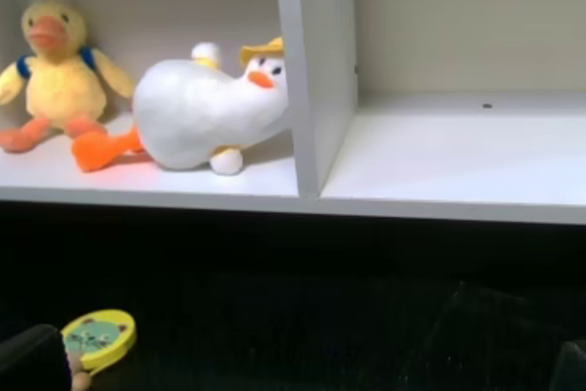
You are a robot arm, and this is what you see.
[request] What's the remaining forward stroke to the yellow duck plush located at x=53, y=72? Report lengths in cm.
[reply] 34.8
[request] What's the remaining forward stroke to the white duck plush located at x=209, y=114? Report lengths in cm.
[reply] 23.7
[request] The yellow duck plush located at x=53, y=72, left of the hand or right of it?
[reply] left
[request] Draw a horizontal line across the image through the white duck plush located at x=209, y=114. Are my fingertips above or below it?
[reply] below
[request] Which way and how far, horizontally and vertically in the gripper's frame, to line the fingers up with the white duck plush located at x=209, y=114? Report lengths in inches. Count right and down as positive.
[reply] -2.8, 1.8
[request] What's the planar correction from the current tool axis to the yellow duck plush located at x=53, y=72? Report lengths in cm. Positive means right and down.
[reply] -22.6, 5.3
